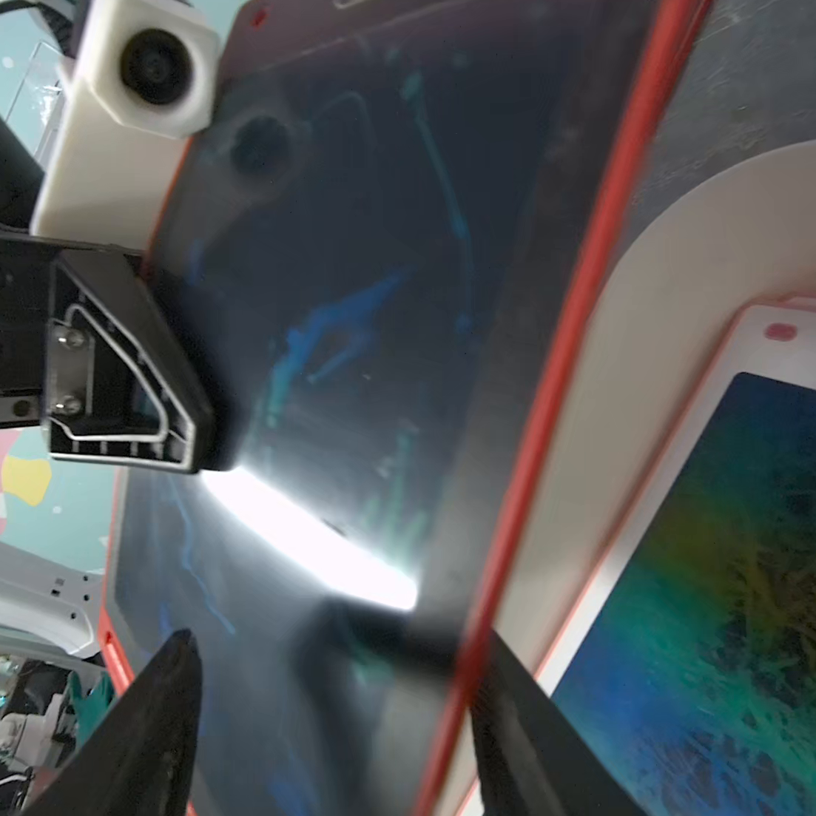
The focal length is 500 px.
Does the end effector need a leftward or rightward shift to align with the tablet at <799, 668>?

Right.

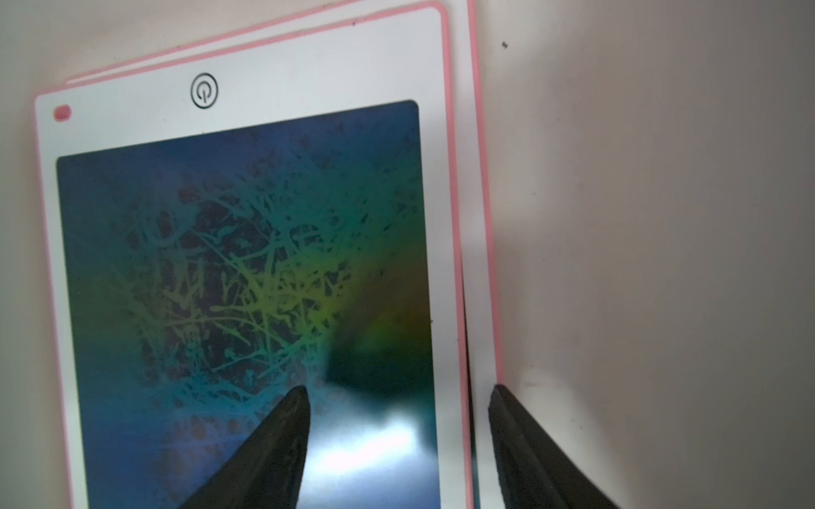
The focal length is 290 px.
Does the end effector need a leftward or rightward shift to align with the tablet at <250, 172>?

Left.

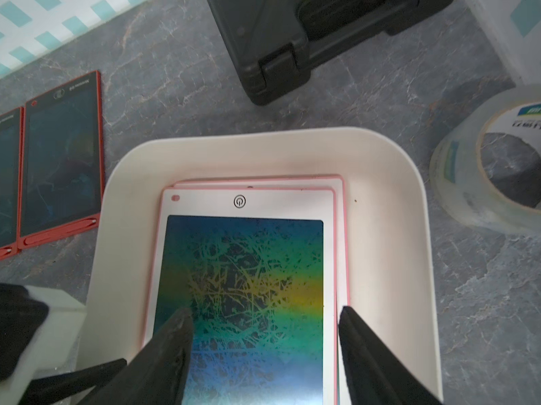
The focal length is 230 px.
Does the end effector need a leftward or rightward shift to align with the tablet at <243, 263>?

Left.

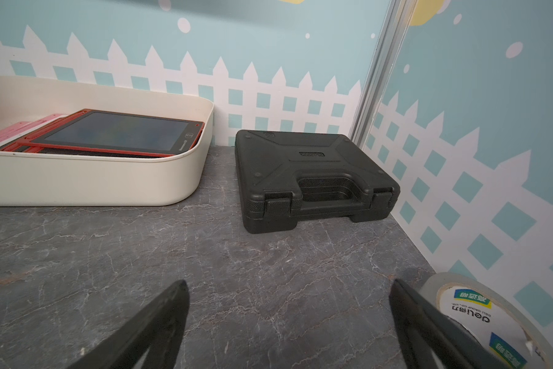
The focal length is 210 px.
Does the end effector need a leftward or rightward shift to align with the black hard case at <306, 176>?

Right.

